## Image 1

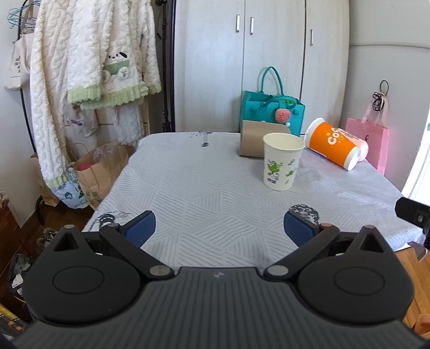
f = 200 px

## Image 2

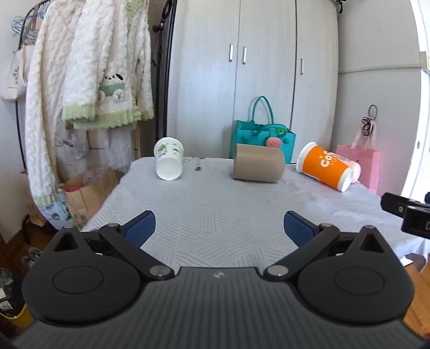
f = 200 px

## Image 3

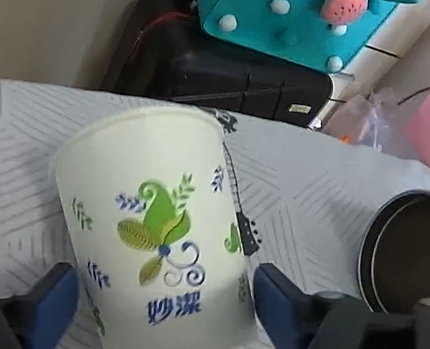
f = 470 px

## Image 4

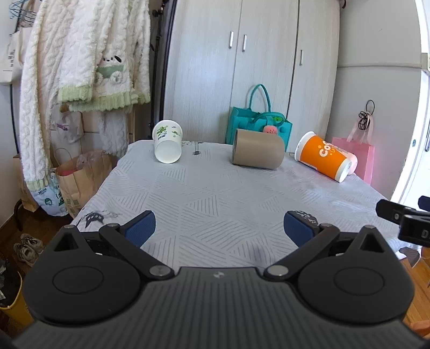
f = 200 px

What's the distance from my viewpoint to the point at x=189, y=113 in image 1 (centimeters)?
101.6
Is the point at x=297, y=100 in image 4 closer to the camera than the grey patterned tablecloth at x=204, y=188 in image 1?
nope
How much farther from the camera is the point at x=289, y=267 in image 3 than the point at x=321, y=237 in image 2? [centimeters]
16.1
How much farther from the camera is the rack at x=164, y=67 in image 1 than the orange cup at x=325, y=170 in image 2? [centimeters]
64.1
